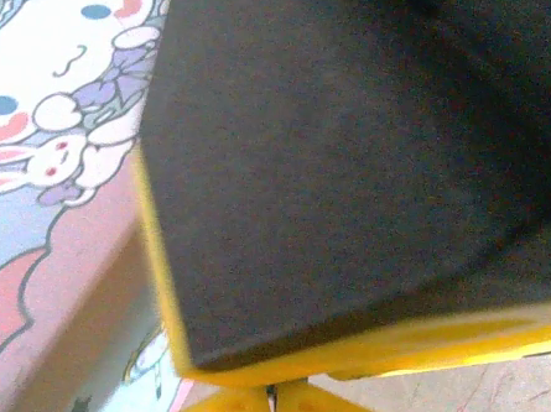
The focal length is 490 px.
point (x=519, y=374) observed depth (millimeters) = 133
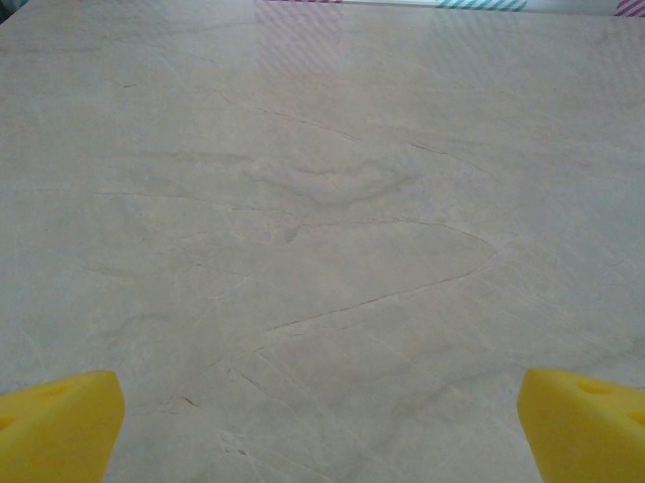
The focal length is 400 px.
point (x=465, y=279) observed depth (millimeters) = 185
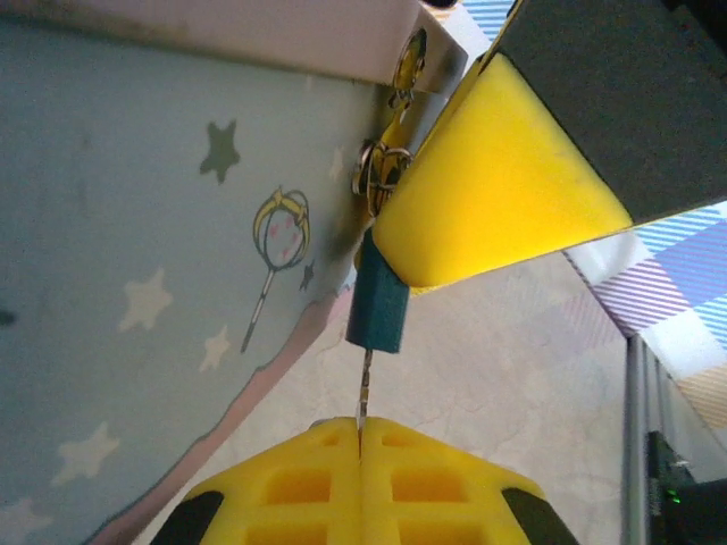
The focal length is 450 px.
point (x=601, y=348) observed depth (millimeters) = 497
